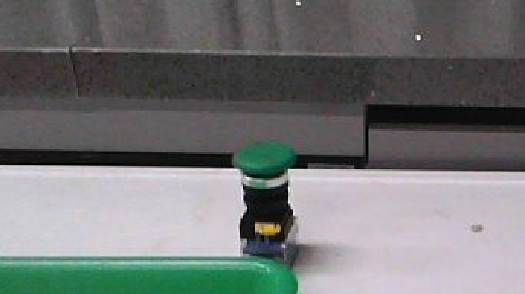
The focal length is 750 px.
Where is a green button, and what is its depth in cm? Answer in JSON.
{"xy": [263, 159], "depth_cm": 44.7}
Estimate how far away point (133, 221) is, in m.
0.533
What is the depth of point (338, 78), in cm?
56.9
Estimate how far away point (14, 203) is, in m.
0.559
